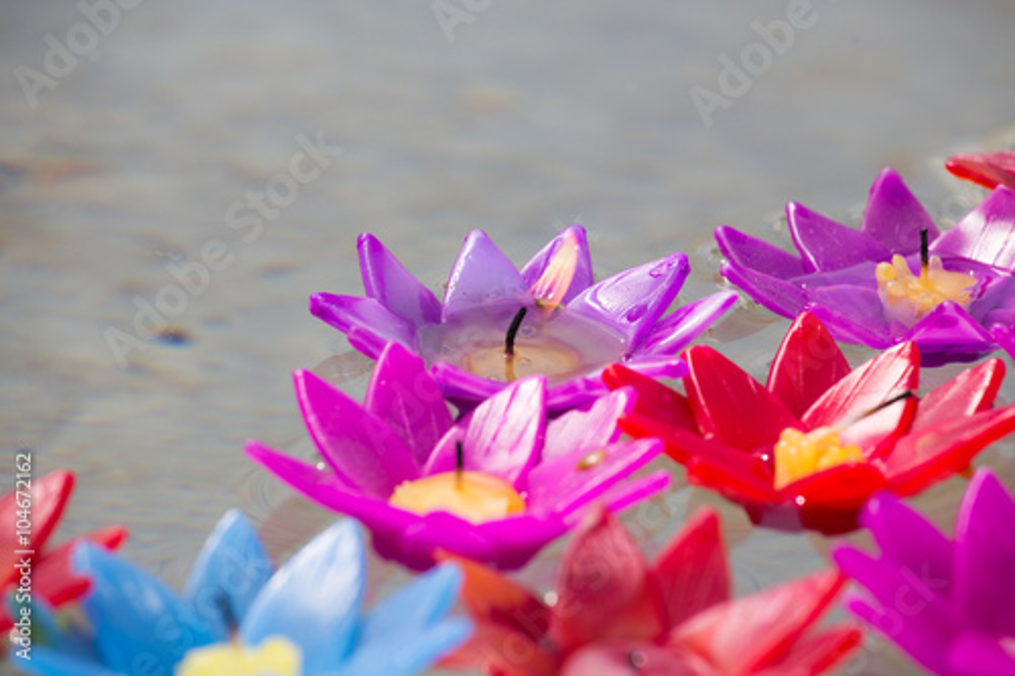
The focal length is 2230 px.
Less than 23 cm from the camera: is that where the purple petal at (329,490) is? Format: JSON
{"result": false}
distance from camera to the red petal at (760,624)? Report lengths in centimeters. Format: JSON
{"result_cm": 41.2}
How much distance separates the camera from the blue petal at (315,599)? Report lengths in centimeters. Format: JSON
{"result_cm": 42.9}
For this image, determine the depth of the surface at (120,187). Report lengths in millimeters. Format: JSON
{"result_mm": 644}
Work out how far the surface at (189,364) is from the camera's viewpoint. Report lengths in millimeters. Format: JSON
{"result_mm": 558}
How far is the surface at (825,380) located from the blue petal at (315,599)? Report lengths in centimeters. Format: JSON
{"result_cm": 14.5}
